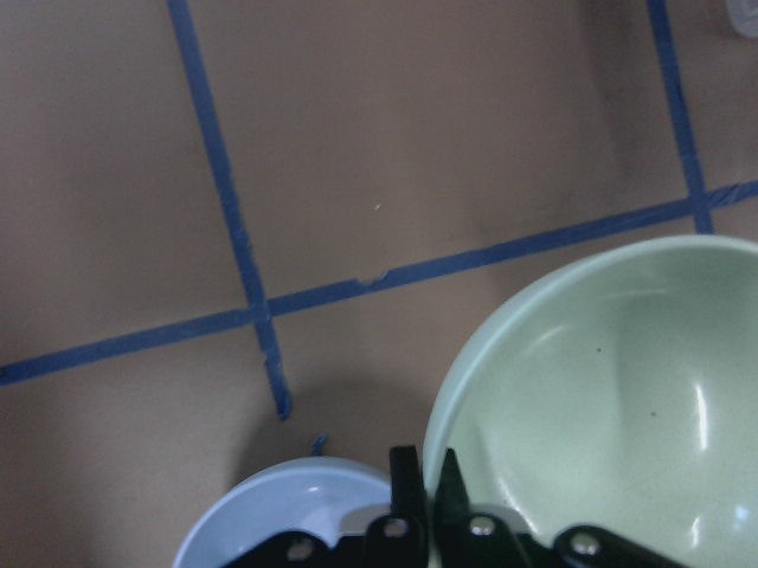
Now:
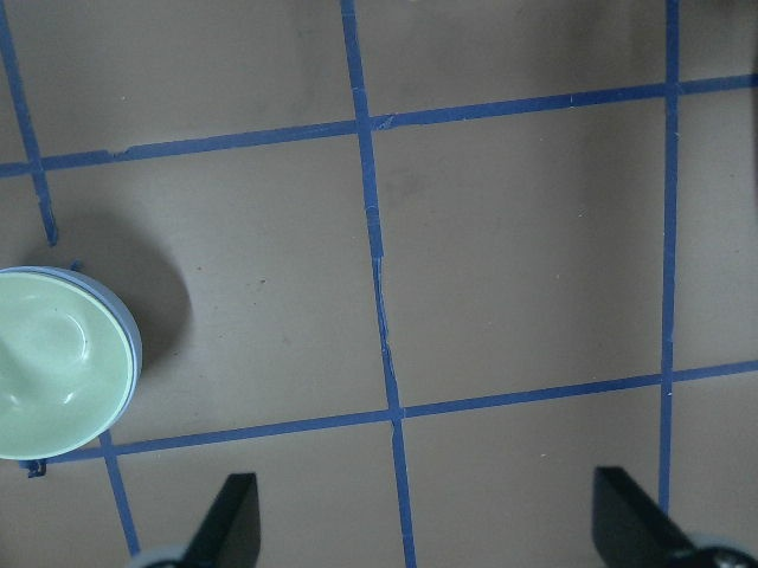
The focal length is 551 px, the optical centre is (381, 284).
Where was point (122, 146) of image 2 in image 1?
[379, 270]
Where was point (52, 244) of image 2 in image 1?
[284, 417]
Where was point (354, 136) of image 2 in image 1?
[688, 219]
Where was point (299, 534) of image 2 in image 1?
out of view
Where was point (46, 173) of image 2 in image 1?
[274, 320]
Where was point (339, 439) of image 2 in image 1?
out of view
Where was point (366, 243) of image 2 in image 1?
hidden
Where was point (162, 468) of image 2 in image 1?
out of view
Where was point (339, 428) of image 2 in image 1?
out of view
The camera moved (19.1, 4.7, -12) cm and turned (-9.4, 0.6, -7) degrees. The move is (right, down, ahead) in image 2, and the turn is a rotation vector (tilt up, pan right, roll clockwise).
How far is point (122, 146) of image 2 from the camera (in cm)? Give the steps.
Match in image 1: (379, 270)
Lens distortion: small
With the camera's turn undone = (379, 270) rotated by (9.4, -0.6, 7) degrees = (380, 178)
Disparity in x = 380 - 122 = 258 px
Pixels from centre = 380 - 381 = -1 px
Depth = (focal length · move right - pixels from centre · move ahead) / disparity = (551 · 19.1 - (-1) · (-12)) / 258 = (10524.1 - 12) / 258 = 10512.1 / 258 = 40.7 cm
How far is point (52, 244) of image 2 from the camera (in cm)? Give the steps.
Match in image 1: (284, 417)
Lens distortion: small
With the camera's turn undone = (284, 417) rotated by (9.4, -0.6, 7) degrees = (271, 312)
Disparity in x = 271 - 52 = 219 px
Pixels from centre = 271 - 381 = -110 px
Depth = (focal length · move right - pixels from centre · move ahead) / disparity = (551 · 19.1 - (-110) · (-12)) / 219 = (10524.1 - 1320) / 219 = 9204.1 / 219 = 42.0 cm
